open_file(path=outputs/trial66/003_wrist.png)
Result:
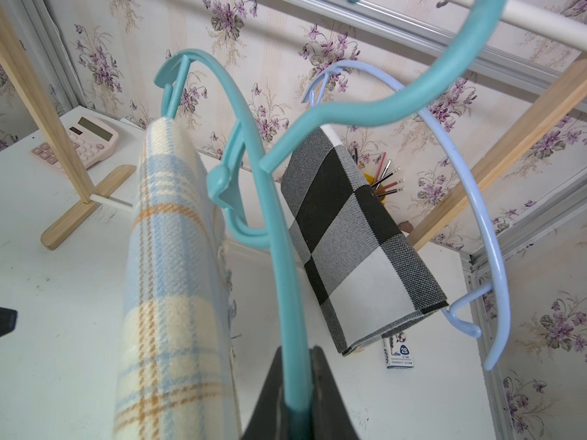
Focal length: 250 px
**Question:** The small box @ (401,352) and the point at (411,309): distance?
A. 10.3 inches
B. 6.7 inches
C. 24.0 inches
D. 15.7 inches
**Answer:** A

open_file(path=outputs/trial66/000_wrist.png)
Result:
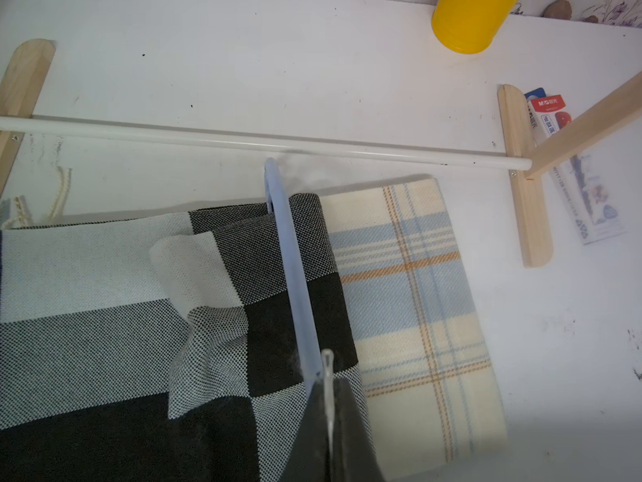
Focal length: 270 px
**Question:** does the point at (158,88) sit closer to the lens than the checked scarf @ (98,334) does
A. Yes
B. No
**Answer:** B

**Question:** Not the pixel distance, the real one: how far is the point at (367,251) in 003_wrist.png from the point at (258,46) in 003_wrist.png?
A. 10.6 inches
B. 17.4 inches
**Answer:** B

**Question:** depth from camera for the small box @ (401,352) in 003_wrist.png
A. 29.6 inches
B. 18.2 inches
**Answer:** B

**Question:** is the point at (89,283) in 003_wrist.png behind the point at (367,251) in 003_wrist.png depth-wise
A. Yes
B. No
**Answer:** A

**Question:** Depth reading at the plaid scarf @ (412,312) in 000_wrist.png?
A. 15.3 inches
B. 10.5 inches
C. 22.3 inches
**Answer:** B

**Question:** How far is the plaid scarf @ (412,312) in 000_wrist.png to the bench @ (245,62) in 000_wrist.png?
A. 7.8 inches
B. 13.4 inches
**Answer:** B

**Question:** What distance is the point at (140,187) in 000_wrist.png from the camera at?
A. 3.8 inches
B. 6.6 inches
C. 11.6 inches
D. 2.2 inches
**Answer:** C

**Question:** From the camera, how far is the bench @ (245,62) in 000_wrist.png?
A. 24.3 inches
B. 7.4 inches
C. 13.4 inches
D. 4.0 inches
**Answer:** C

